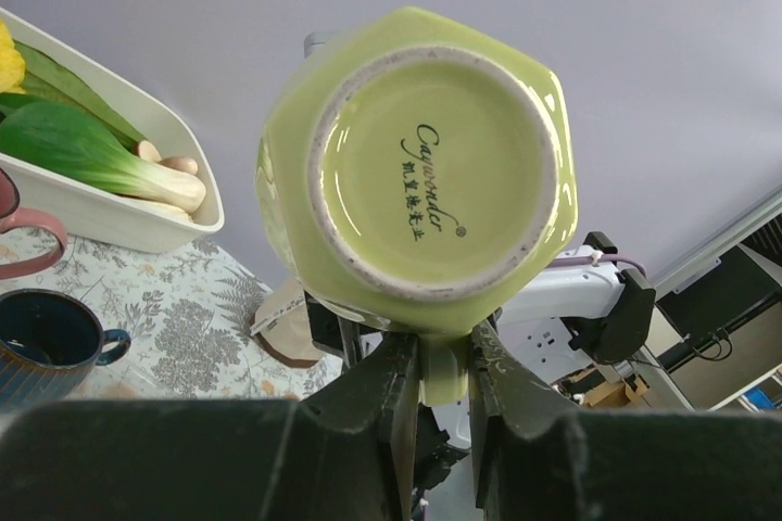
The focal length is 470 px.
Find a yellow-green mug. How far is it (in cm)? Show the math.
Location: (416, 176)
Endpoints: (327, 306), (508, 47)
Span in pixels = √((508 - 327)² + (306 - 47)²) = 316 px
Actual span ≈ 6.7 cm
Distance from the camera = focal length · actual span / span in pixels = 470 · 6.7 / 316 = 10.0 cm
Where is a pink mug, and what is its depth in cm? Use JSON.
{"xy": [7, 217], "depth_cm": 31.6}
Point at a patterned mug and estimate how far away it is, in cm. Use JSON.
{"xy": [48, 339], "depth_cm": 38.0}
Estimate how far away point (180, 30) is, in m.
0.653
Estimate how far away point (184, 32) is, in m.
0.654
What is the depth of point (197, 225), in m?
0.567
